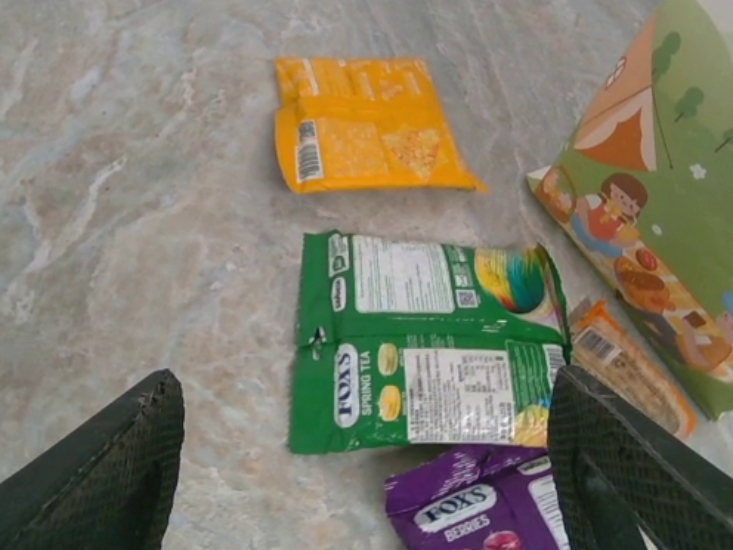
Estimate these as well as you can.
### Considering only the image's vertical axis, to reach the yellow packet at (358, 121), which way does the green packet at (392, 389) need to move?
up

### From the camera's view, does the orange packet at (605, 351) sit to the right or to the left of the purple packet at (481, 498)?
right

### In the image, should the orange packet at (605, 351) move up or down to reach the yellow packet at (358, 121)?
up

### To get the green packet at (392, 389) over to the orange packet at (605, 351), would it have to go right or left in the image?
right

